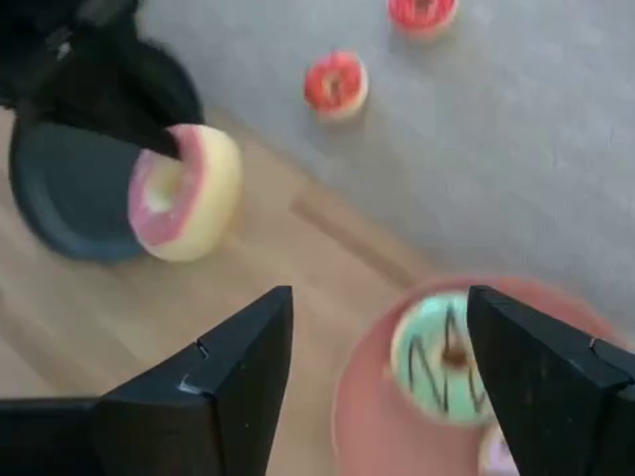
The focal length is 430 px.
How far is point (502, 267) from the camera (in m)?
0.299
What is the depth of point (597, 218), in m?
0.288
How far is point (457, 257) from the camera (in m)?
0.307
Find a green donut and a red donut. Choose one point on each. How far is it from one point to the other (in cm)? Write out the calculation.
Green donut: pixel (434, 364), depth ≈ 26.4 cm
Red donut: pixel (338, 77), depth ≈ 31.7 cm
Offset across the image ≈ 20.4 cm
Depth offset = 31.7 - 26.4 = 5.3 cm
Distance = √(offset across the image² + depth offset²) = √(20.4² + 5.3²) = 21.1 cm
